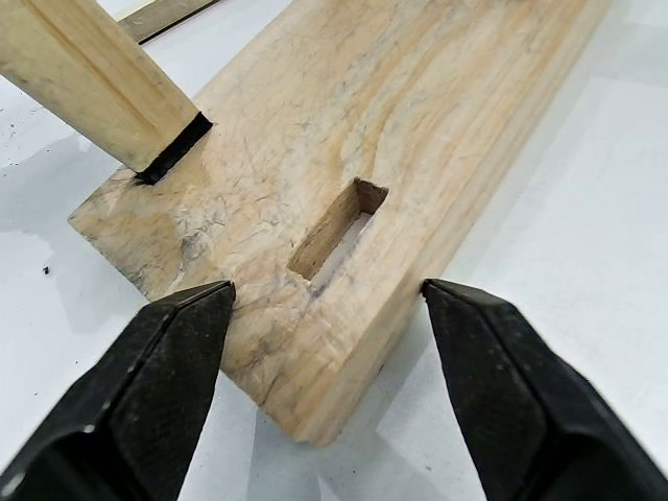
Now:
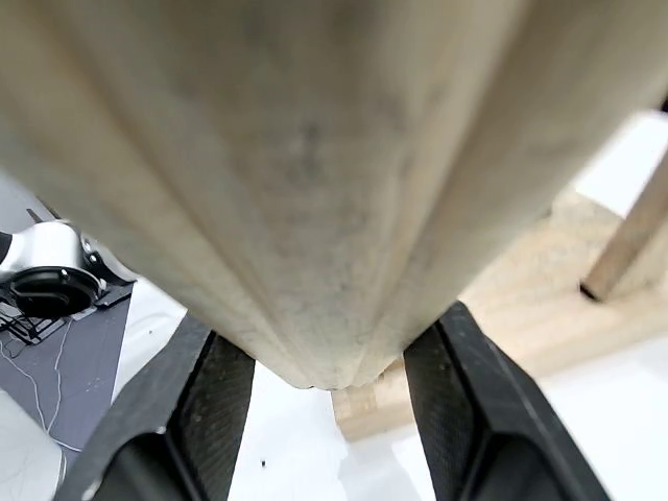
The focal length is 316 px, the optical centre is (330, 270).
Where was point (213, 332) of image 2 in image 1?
on the gripper
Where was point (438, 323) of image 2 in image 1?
on the gripper
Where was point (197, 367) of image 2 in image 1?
on the gripper
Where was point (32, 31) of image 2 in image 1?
out of view
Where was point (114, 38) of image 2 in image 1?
out of view
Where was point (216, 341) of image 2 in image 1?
on the gripper
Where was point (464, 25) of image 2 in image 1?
out of view
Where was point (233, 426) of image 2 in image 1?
on the gripper
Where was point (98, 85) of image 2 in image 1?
out of view
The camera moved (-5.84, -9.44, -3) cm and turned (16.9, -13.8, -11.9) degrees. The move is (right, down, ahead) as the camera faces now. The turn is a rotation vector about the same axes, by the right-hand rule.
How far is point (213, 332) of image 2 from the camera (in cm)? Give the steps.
In image 1: it moves with the camera, so can't triangulate
Estimated depth ~ 6.7 cm
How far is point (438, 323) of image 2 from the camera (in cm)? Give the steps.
In image 1: it moves with the camera, so can't triangulate
Estimated depth ~ 6.8 cm
